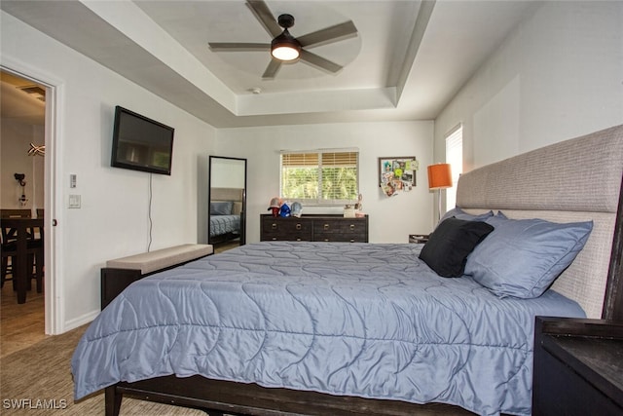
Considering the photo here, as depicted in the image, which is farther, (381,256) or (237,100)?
(237,100)

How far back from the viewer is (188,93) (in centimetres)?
349

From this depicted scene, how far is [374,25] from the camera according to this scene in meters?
2.62

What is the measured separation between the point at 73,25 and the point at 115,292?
2342mm

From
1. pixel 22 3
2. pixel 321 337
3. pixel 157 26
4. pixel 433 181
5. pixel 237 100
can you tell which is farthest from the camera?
pixel 237 100

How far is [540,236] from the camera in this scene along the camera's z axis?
47.1 inches

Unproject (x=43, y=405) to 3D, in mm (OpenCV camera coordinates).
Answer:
(-1494, 1101, 1557)

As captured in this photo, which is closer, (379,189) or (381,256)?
(381,256)

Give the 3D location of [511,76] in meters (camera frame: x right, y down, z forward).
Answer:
(1.61, -1.06, 2.25)

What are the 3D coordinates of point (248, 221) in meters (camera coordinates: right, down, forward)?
(-1.14, 0.25, 5.07)

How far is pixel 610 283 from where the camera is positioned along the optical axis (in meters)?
1.01

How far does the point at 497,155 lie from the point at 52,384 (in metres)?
3.69

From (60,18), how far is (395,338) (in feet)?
10.2

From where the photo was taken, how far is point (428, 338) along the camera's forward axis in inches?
44.7

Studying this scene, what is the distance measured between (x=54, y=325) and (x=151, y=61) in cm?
255

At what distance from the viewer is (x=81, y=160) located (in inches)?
104

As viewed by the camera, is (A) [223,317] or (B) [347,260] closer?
(A) [223,317]

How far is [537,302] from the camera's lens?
114cm

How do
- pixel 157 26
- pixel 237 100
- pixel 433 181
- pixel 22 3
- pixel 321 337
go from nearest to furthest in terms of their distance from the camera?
pixel 321 337 < pixel 22 3 < pixel 157 26 < pixel 433 181 < pixel 237 100

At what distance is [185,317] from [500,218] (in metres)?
1.88

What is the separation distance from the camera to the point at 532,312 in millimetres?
1100

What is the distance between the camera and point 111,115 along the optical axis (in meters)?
2.96

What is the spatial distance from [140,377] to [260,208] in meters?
3.84
